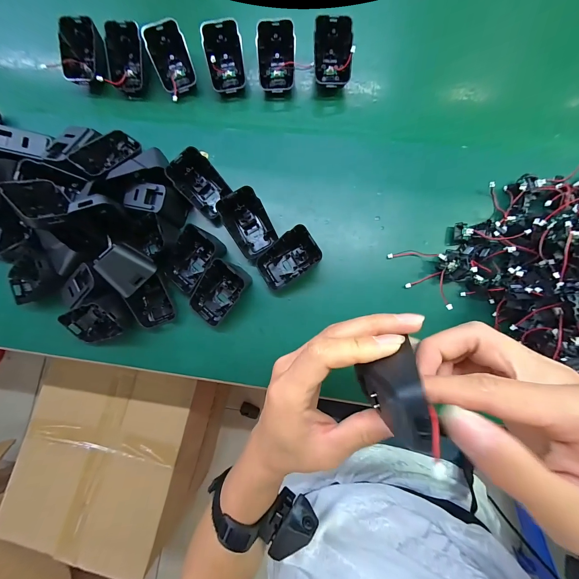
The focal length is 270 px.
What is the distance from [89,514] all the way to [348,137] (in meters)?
0.900

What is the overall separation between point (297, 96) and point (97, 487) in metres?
0.866

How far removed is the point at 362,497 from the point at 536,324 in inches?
10.31

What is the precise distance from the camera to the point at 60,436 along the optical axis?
0.615m

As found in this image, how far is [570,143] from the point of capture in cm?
84.4

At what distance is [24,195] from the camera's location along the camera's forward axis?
278mm

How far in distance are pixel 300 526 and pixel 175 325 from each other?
0.763 ft

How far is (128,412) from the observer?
622 millimetres

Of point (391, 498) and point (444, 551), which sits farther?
point (391, 498)

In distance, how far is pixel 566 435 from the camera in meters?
0.119

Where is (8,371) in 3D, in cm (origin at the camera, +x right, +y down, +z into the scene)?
(-116.9, 34.2, 110.3)

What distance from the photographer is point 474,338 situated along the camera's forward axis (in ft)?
0.495

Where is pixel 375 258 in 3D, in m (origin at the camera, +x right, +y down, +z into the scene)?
(0.096, -0.034, 0.296)

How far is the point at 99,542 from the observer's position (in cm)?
57.6

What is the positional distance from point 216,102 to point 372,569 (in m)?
0.550

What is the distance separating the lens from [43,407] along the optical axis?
2.052 ft

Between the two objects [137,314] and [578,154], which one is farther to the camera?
[578,154]

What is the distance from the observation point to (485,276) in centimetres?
27.3

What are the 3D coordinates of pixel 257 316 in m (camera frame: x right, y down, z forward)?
(-0.035, 0.030, 0.297)

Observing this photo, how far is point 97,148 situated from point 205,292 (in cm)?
21.0

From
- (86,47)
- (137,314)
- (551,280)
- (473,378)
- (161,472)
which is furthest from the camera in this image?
(161,472)

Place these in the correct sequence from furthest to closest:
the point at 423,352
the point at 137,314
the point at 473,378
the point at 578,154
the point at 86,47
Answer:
the point at 578,154, the point at 86,47, the point at 137,314, the point at 423,352, the point at 473,378

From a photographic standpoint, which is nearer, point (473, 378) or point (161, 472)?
point (473, 378)
